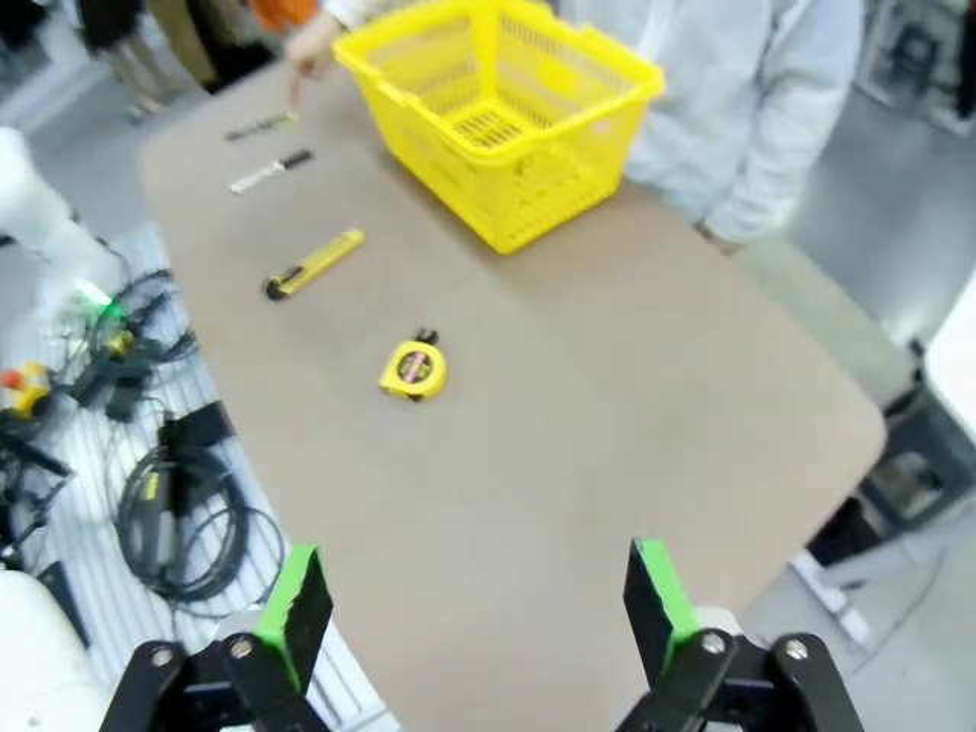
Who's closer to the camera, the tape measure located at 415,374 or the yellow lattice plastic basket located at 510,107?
The tape measure.
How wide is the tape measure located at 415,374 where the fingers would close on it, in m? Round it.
~0.07 m.
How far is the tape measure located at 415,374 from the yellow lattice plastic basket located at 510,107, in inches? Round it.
~18 in.
